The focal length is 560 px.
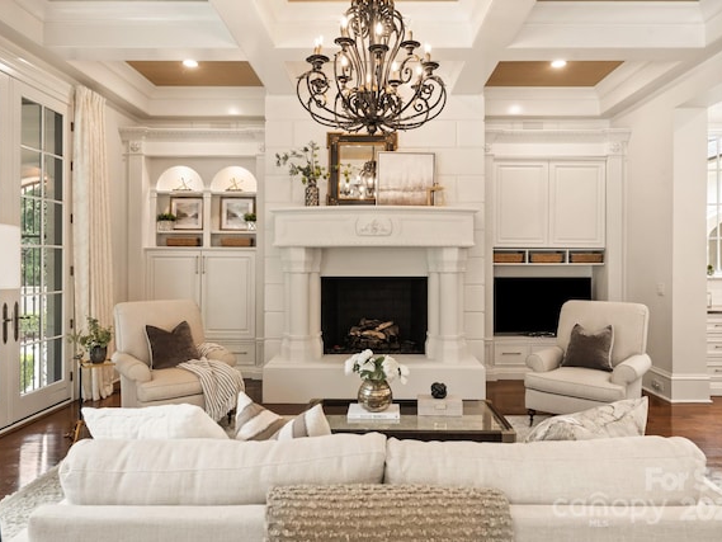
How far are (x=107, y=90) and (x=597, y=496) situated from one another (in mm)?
5422

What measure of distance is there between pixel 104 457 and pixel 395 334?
13.9ft

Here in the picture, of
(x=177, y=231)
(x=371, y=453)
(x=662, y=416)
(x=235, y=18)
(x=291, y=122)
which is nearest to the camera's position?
(x=371, y=453)

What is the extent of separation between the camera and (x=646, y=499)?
1401mm

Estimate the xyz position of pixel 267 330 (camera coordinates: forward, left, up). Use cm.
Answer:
(543, 90, -57)

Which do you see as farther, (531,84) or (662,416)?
(531,84)

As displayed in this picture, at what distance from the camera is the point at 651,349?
5.43 m

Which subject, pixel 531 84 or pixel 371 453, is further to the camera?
pixel 531 84

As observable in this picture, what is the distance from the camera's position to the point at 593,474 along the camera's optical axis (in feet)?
4.67

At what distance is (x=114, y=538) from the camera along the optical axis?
4.50 feet

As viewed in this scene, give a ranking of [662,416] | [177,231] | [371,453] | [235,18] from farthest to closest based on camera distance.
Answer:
1. [177,231]
2. [662,416]
3. [235,18]
4. [371,453]

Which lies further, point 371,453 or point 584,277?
point 584,277

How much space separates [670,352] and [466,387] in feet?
6.17

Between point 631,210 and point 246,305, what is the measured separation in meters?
4.20

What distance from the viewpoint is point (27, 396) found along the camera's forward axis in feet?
14.7

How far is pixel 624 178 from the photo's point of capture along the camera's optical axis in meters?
5.96

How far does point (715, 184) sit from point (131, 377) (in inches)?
232

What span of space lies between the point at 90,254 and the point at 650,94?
5.42 metres

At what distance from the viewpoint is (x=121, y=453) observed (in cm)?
149

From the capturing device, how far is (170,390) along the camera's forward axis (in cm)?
396

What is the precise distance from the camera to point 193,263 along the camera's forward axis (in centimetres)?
613

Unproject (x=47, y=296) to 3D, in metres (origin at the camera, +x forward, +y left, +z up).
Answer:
(4.79, 2.63, -0.21)

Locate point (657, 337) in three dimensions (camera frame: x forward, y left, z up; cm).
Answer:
(529, -281, -62)
